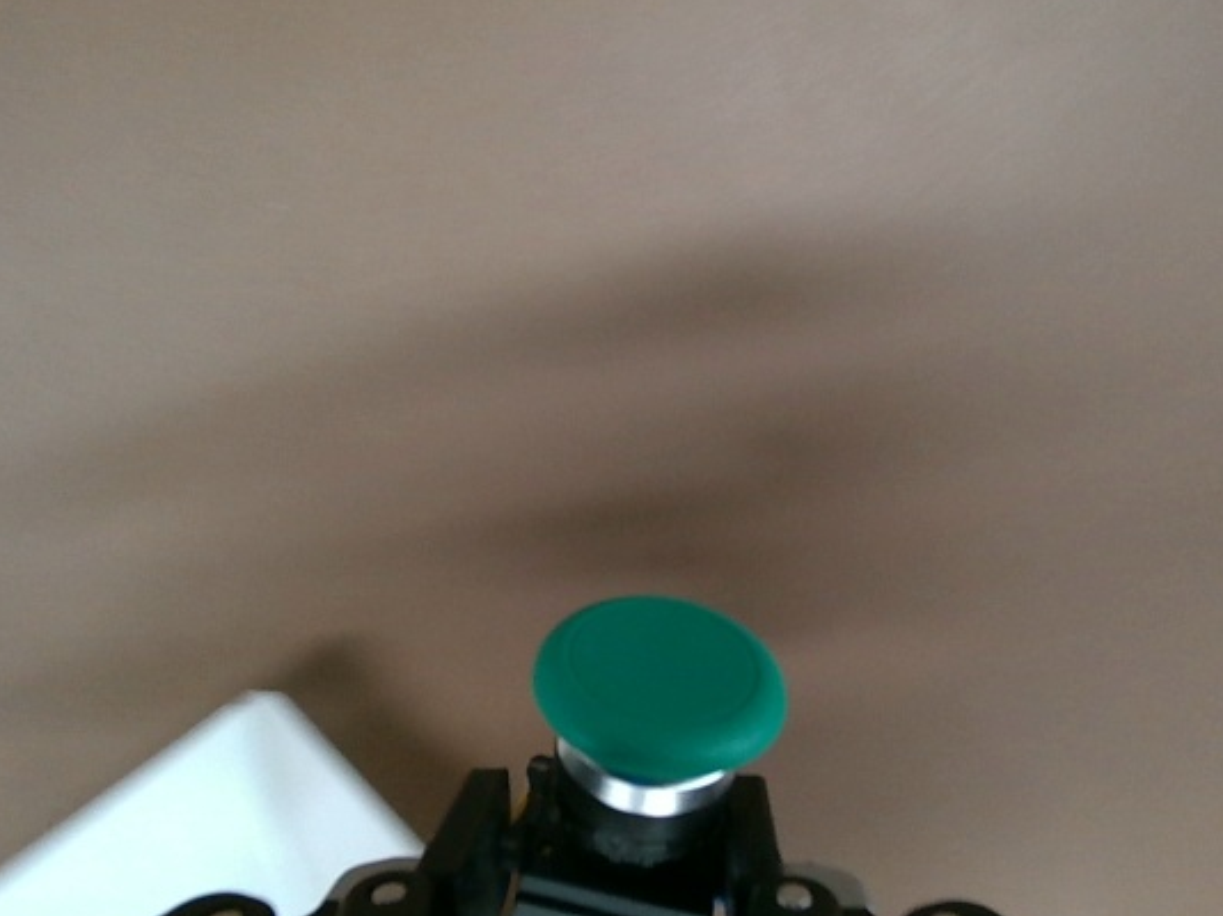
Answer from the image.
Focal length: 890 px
The physical width of the green button at (651, 683) comes out to 3.7 cm.
